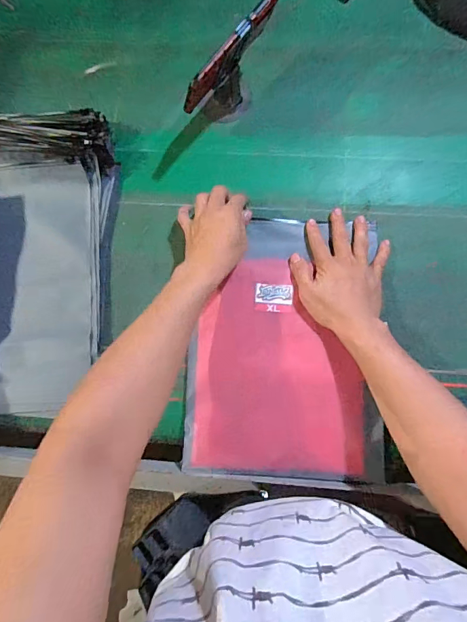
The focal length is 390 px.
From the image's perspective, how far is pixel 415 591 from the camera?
27.6 cm

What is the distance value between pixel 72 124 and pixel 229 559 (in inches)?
22.27

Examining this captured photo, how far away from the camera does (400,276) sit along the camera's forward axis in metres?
0.54

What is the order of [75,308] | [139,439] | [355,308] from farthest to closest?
[75,308]
[355,308]
[139,439]

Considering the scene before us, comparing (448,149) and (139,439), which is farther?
(448,149)

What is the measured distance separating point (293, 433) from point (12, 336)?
1.335 ft

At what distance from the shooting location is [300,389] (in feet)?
1.68

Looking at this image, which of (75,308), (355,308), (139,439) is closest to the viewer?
(139,439)

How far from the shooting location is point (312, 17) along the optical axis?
0.60 m

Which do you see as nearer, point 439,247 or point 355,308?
point 355,308

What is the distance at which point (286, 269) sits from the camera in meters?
0.53

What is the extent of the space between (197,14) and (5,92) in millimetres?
330

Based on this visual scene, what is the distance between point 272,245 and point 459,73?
1.259 ft

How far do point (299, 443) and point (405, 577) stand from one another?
223 millimetres

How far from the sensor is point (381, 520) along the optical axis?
0.44 metres

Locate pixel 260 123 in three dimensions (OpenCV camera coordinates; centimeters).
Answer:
(4.1, -28.4, 58.0)

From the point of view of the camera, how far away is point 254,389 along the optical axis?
1.690 feet

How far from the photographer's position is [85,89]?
1.926 feet

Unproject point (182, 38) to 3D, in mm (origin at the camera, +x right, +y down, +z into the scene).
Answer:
(-81, -438, 610)

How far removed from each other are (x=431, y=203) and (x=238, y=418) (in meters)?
0.40

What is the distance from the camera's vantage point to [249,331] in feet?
1.71

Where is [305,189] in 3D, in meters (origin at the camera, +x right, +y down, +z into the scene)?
(0.104, -0.178, 0.565)

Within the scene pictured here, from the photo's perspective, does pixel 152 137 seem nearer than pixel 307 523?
No
